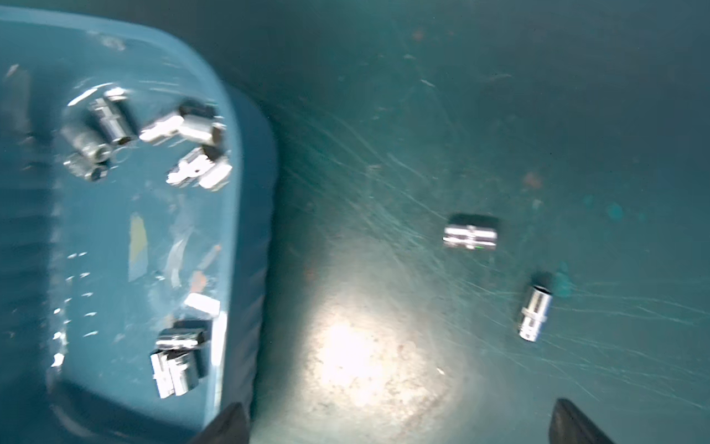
depth from camera for the spot at (702, 239)
I need it in inches. A rough figure will do.
7 inches.
What's the range from the camera to the spot at (610, 107)? I need it in inches. A rough figure will do.
The spot at (610, 107) sits about 7 inches away.
What's the 3D distance the spot at (8, 173) to the spot at (624, 115)? I need it in inches. A rough figure will do.
It comes to 13 inches.
